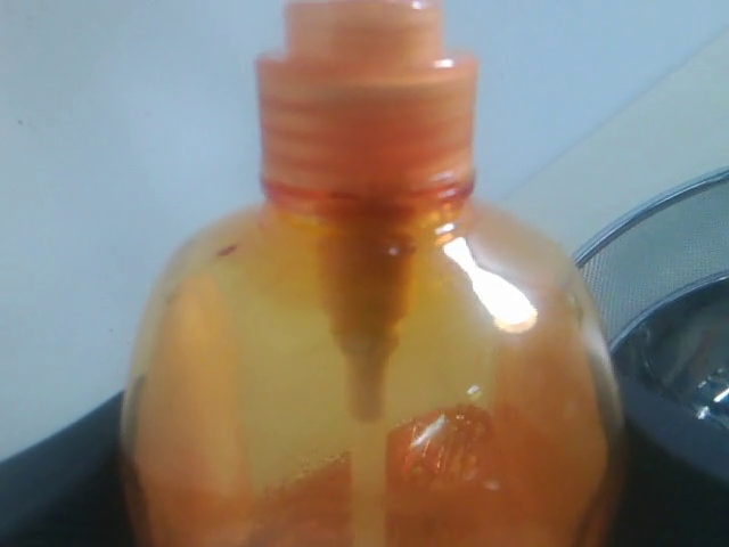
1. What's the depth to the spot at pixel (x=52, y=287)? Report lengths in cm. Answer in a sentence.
The camera sees the spot at pixel (x=52, y=287) at a depth of 40.1 cm.
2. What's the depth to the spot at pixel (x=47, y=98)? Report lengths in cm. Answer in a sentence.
The camera sees the spot at pixel (x=47, y=98) at a depth of 36.6 cm.
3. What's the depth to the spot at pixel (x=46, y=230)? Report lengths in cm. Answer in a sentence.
The camera sees the spot at pixel (x=46, y=230) at a depth of 38.9 cm.
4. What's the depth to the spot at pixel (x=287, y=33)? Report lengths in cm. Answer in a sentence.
The camera sees the spot at pixel (x=287, y=33) at a depth of 40.4 cm.
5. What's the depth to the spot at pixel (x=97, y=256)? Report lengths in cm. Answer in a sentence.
The camera sees the spot at pixel (x=97, y=256) at a depth of 40.7 cm.
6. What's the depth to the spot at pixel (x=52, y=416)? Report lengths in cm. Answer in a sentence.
The camera sees the spot at pixel (x=52, y=416) at a depth of 42.7 cm.
